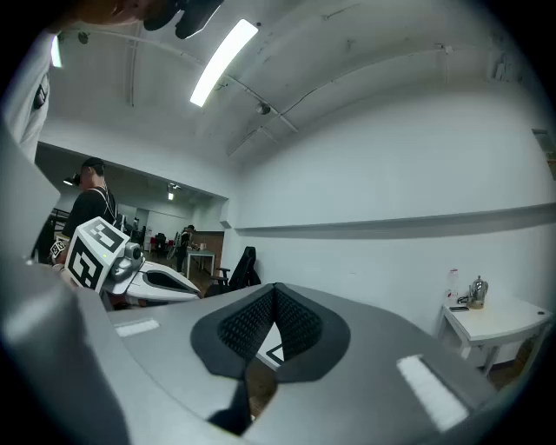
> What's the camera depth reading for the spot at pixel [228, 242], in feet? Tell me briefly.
In camera coordinates, the spot at pixel [228, 242] has a depth of 9.5ft.
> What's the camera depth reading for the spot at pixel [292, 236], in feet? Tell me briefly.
In camera coordinates, the spot at pixel [292, 236] has a depth of 5.9ft.
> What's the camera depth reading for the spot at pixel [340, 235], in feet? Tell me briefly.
In camera coordinates, the spot at pixel [340, 235] has a depth of 4.3ft.
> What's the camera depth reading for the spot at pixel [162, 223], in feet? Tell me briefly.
In camera coordinates, the spot at pixel [162, 223] has a depth of 16.8ft.
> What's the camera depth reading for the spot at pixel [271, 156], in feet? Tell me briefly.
In camera coordinates, the spot at pixel [271, 156] has a depth of 7.8ft.
